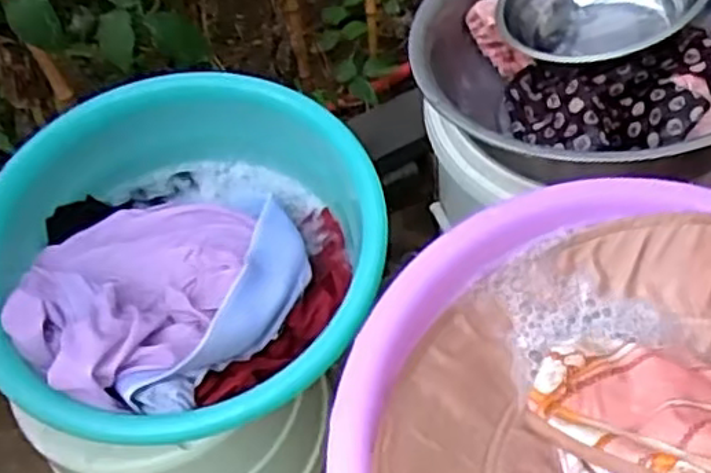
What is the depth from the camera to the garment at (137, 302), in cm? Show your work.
Edge pixels: (6, 298), (298, 298)
True size across the view ≈ 24.8 cm
Size in the image = 298 − 6 = 292 px
Focal length ≈ 830 px
Depth = focal length × true size / size in the image = 830 × 24.8 / 292 = 70.5 cm
